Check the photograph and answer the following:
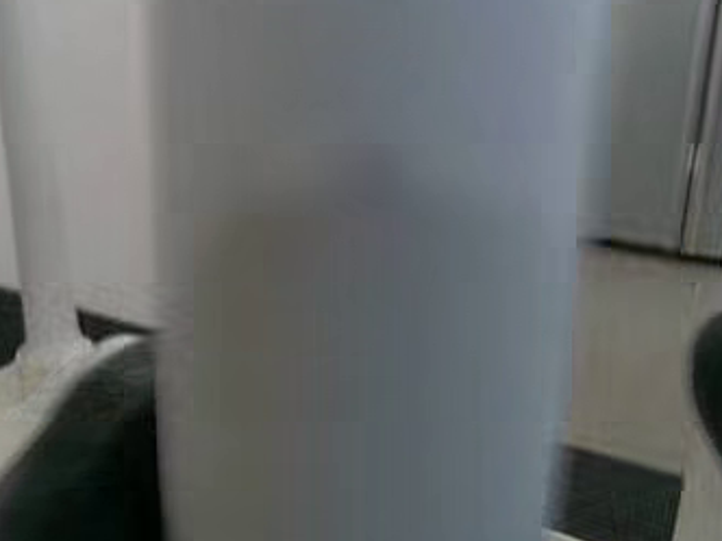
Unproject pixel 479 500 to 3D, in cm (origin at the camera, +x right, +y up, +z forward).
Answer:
(0.8, -1.6, 6.1)

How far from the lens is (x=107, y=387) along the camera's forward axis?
75 millimetres

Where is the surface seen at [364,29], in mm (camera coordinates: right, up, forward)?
(0, 15, 55)

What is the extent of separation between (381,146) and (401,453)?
20 mm

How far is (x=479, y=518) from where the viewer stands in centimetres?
6.2

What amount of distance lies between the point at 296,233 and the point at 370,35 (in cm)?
1.4

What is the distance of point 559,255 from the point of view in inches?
2.43

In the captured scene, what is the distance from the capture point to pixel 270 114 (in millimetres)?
58

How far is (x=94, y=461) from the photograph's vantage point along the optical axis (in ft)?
0.225

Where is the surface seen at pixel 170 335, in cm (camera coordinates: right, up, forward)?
(-1.4, -0.5, 6.4)

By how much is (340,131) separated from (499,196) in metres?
0.011

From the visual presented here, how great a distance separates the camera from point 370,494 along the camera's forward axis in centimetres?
5.9

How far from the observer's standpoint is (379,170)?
0.056 meters

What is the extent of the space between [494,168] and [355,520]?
2.5cm

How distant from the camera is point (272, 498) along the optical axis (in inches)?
2.39

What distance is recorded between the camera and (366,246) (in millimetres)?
57
